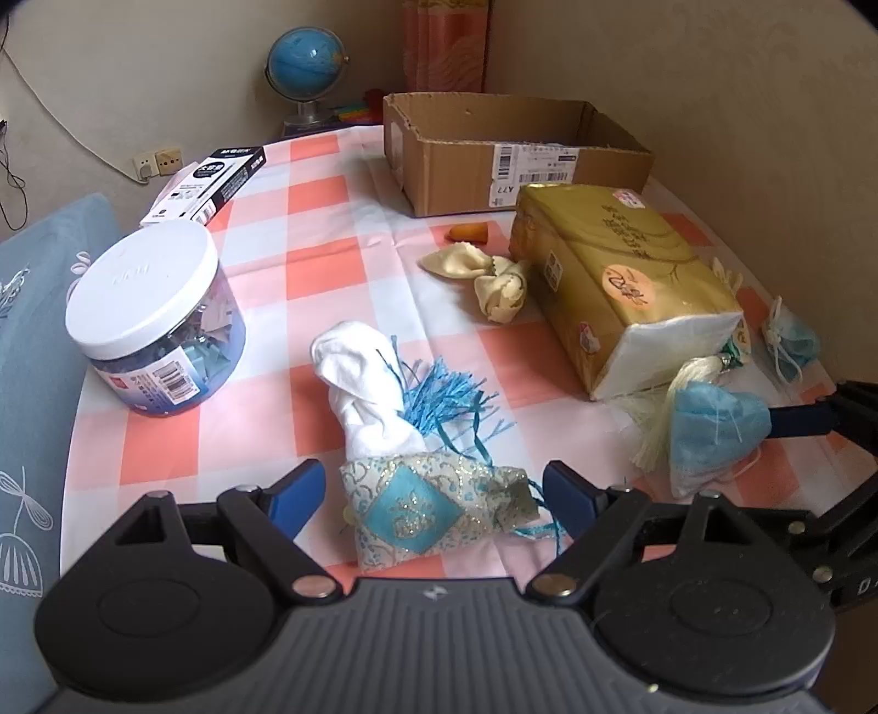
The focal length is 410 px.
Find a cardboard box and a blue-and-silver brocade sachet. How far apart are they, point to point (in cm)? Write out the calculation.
Cardboard box: at (459, 152), depth ≈ 26.5 cm
Blue-and-silver brocade sachet: at (434, 502), depth ≈ 13.8 cm
Offset across the image ≈ 20.3 cm
Depth offset = 26.5 − 13.8 = 12.7 cm
Total distance = √(offset across the image² + depth offset²) = √(20.3² + 12.7²) = 23.9 cm
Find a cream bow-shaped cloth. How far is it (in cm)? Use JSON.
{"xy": [501, 283], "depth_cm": 23.1}
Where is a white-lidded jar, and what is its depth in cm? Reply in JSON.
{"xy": [153, 313], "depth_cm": 15.5}
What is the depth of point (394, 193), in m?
0.34
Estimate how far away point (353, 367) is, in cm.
16.0
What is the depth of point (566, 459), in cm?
19.2
